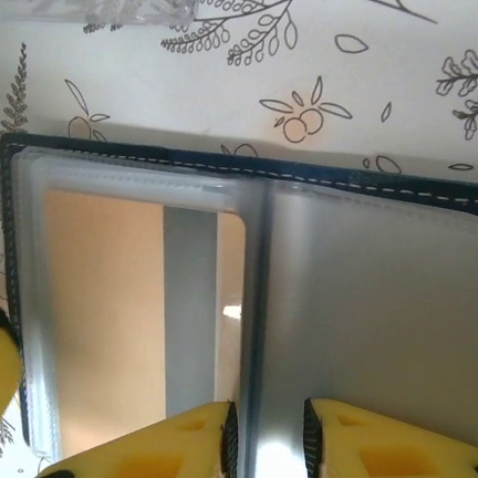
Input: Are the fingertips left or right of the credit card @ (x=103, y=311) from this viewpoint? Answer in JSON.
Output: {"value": "right"}
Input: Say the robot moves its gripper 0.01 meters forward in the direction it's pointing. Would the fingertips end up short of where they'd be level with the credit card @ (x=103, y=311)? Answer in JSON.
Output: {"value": true}
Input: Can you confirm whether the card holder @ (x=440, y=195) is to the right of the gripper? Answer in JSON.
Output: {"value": true}
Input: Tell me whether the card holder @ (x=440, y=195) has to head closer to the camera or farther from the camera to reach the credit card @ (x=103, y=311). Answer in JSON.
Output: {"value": "farther"}
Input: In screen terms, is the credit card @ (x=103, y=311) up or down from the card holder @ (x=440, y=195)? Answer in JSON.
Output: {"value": "down"}
